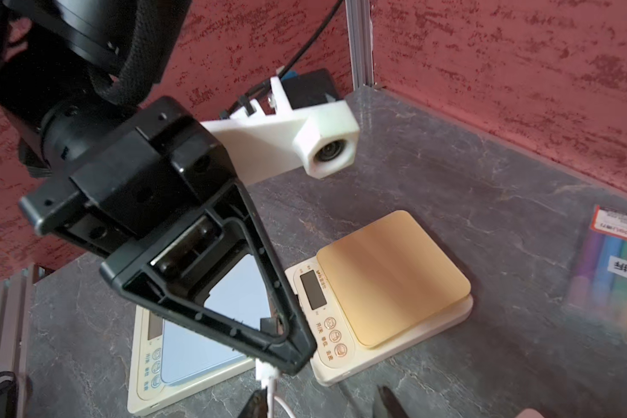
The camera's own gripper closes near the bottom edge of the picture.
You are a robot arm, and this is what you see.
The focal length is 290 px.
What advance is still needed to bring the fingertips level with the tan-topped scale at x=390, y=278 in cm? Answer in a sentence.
In the gripper's forward direction, the gap from the tips to the tan-topped scale at x=390, y=278 measures 19.5 centimeters.
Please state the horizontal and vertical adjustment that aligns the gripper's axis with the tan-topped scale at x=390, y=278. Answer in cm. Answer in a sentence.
To line the gripper up with the tan-topped scale at x=390, y=278 in its own frame, it should move 7.7 centimeters to the right and 7.7 centimeters down.
